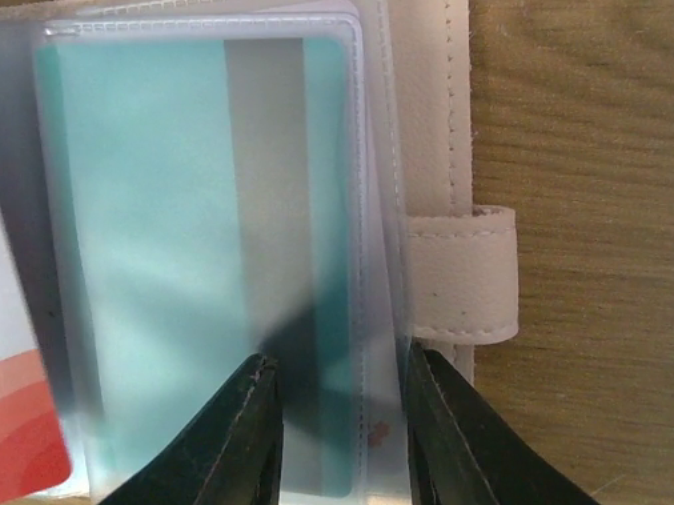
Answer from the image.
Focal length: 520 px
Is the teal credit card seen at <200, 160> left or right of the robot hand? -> left
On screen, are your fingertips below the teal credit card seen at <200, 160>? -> yes
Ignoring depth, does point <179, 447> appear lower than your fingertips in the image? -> yes
